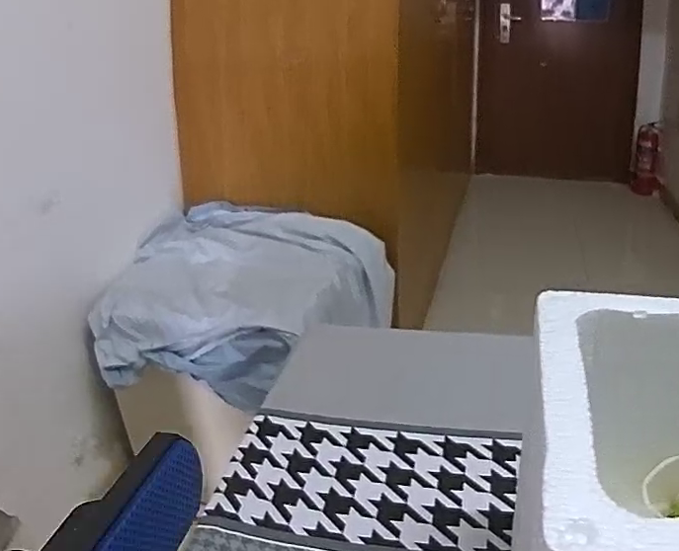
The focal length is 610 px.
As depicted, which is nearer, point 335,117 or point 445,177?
point 335,117

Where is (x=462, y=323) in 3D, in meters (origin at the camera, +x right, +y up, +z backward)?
(0.432, -0.172, -2.122)

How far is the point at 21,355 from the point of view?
3.470ft

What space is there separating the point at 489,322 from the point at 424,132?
738 millimetres

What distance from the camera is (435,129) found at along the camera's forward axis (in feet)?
6.659

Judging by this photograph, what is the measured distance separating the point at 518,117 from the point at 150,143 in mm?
2875

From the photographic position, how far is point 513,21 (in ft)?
11.422

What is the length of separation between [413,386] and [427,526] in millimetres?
162

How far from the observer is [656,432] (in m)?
0.295

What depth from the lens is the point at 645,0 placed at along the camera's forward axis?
3169 millimetres

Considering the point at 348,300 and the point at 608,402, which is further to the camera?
the point at 348,300

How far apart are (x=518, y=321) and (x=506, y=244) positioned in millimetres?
759

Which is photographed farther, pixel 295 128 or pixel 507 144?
pixel 507 144

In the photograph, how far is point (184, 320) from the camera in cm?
118.9

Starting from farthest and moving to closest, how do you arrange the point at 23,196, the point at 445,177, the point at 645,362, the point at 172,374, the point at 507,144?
the point at 507,144 → the point at 445,177 → the point at 172,374 → the point at 23,196 → the point at 645,362

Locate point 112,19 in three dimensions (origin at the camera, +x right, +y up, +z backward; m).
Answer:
(-0.528, 0.555, -1.208)

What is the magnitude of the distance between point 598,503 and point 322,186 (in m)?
1.386

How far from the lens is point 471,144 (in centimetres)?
379.3

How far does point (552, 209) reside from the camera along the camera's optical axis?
10.492ft

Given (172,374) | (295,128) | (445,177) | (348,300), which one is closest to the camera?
(172,374)

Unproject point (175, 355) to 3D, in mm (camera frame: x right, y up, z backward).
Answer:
(-326, -157, -1165)

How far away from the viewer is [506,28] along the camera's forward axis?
3.511m

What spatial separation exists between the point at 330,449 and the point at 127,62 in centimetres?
115.8
